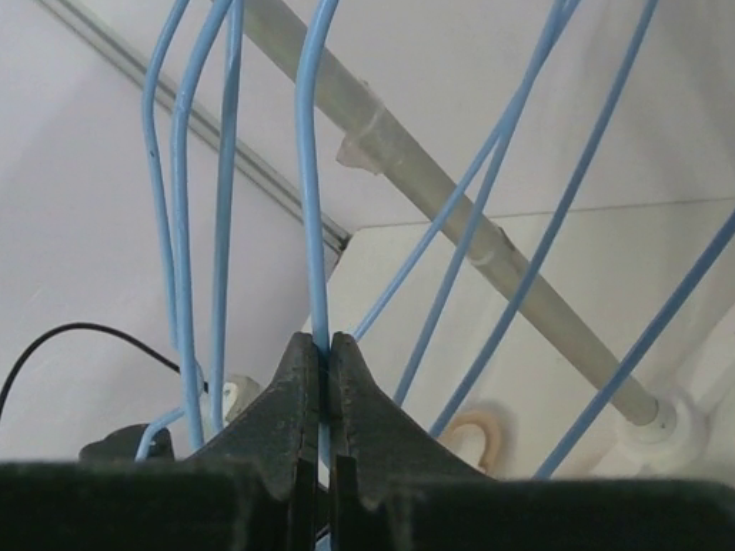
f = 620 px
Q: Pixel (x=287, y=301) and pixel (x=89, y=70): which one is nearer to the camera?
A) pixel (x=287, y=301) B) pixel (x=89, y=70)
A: B
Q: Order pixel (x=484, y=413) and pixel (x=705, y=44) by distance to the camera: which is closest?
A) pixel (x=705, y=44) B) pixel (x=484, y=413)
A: A
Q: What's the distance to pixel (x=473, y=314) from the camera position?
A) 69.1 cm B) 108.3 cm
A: A
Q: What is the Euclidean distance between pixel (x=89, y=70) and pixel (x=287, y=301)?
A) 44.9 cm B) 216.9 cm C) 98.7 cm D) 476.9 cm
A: A
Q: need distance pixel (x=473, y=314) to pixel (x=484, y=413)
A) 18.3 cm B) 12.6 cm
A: B
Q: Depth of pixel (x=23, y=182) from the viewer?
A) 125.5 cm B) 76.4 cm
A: B
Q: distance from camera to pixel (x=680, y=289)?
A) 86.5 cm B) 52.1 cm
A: B
